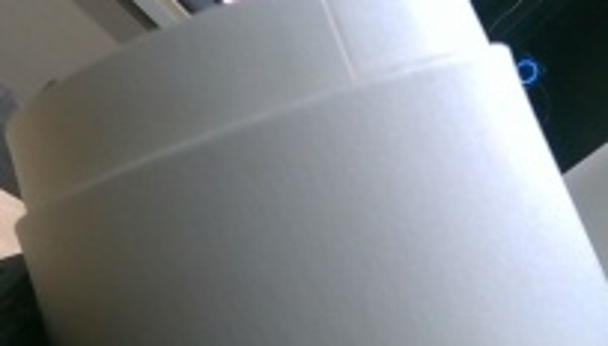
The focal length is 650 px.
distance camera the spot located at [344, 332]
(Unit: millimetres) Answer: ~59mm
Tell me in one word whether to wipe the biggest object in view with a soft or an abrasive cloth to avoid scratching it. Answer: Soft
Can you tell if the point at [31, 28] is closer to the camera than the point at [242, 61]? Answer: nope
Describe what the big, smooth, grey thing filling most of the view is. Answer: It is a rounded grey object, like a casing or container, with a stepped edge running across it.
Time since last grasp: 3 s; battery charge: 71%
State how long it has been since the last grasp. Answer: It has been 3 seconds since the last grasp.
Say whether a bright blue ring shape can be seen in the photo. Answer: Yes, it can.
